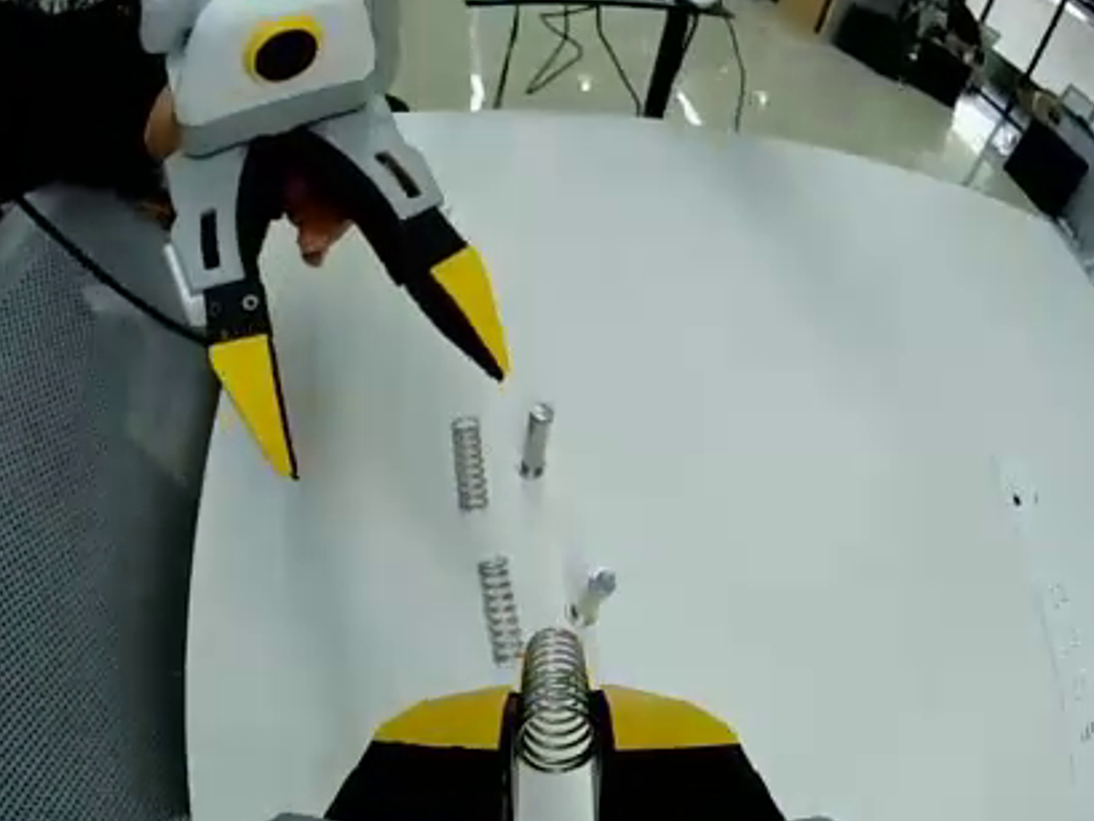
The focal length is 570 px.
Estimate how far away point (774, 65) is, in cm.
258.6
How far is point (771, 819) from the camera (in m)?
0.061
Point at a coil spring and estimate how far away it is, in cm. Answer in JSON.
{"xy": [493, 573], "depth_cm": 28.5}
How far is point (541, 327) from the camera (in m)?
0.374
